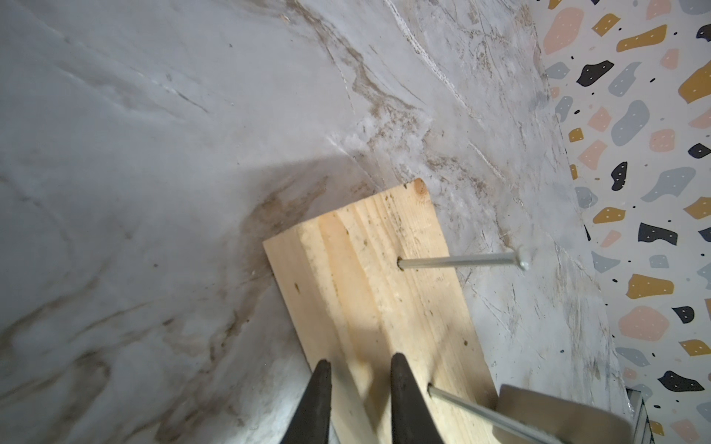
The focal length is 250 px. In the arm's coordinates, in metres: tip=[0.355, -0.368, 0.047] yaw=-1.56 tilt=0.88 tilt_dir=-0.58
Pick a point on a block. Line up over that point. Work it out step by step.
Block: pixel (369, 291)
Spot straight below the gripper: (351, 372)
Error right in the picture ~ 0.004 m
Error up in the picture ~ 0.028 m
Picture right, in the arm's axes = (cos(yaw), sin(yaw)) = (cos(-1.56), sin(-1.56)) = (0.011, -1.000)
Picture up, in the arm's axes = (-sin(yaw), cos(yaw)) = (1.000, 0.011)
Move = error right * picture right + error up * picture up = 0.004 * (0.011, -1.000) + 0.028 * (1.000, 0.011) = (0.028, -0.004) m
Target = tip + move = (0.355, -0.368) + (0.028, -0.004) = (0.383, -0.372) m
Distance to move = sqrt(0.028**2 + (-0.004)**2) = 0.028 m
Lined up to begin with (within 0.02 m)? 0.028 >= 0.02, so no
